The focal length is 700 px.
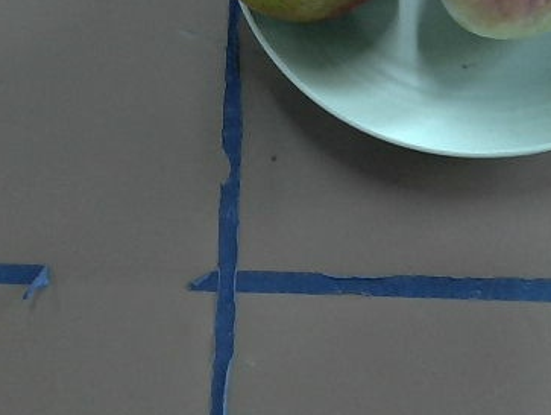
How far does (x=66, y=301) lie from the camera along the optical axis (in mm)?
356

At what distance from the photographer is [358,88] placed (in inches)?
12.00

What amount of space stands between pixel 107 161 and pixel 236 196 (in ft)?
0.224

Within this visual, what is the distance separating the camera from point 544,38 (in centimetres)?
29.4

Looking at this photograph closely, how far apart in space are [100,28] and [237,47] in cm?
7.2

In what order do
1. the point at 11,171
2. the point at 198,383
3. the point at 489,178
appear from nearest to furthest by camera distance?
the point at 489,178 → the point at 198,383 → the point at 11,171

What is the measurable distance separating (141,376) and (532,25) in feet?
0.770

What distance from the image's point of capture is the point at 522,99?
292 millimetres

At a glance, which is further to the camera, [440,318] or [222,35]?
[222,35]

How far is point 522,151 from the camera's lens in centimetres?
27.1

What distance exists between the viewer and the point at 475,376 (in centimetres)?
30.3

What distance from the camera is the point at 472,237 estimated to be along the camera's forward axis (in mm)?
306

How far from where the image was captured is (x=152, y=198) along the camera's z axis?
347 millimetres

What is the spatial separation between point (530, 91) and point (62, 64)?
22.9 cm

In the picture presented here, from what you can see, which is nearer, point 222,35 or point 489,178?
point 489,178

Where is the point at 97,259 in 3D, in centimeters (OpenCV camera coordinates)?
(-8.5, 2.5, 35.3)

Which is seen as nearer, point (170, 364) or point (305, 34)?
point (305, 34)

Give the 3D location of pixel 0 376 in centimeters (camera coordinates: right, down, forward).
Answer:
(-13.3, 8.2, 36.2)

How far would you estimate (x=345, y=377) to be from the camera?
0.318 metres

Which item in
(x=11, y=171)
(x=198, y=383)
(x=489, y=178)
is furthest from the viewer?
(x=11, y=171)

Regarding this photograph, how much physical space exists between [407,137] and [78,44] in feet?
0.586

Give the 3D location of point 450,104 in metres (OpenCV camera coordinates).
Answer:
(0.076, -0.045, 0.300)

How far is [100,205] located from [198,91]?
0.240 feet
